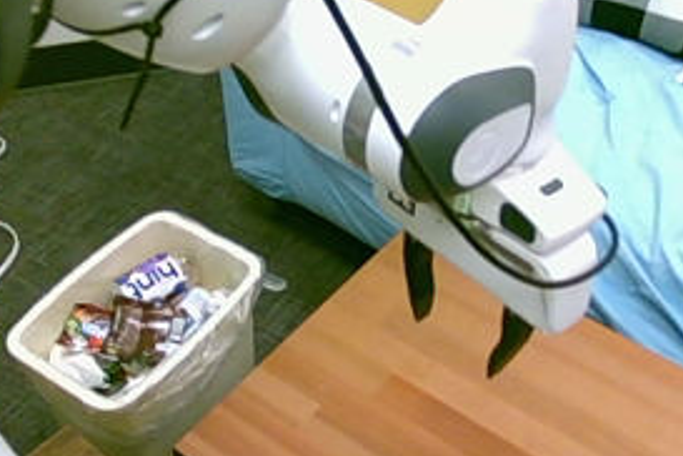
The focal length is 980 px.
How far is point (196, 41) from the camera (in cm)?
38.9
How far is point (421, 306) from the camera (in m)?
0.849
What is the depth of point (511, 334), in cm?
76.2
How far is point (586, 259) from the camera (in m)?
0.684
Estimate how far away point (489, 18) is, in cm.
57.6
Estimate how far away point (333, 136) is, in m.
0.604
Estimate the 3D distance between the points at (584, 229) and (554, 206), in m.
0.032
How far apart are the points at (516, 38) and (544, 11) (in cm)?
2.5
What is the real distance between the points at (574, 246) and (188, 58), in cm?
36.3
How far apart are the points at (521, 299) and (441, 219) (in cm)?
9.0
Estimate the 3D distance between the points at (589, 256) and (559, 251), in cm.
2.9
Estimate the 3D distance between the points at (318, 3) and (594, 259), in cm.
26.2
